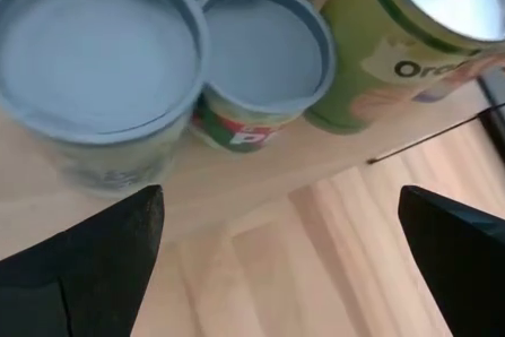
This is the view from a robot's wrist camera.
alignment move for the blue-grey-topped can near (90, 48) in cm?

left 6.0 centimeters; up 4.2 centimeters

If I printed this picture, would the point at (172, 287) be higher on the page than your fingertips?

no

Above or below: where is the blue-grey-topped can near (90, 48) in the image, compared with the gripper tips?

above

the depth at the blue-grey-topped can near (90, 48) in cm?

approx. 11.0 centimeters

